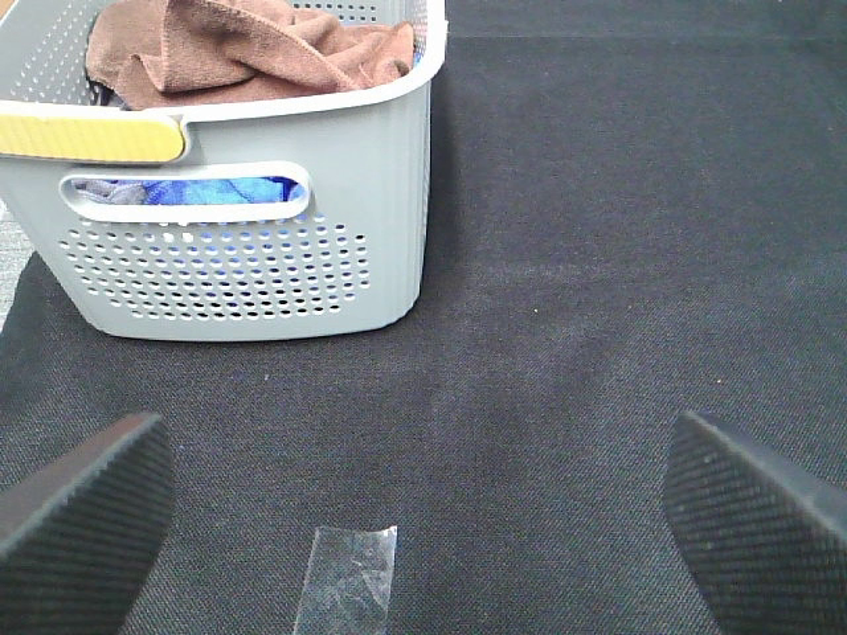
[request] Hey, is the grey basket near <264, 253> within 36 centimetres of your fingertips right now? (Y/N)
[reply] Y
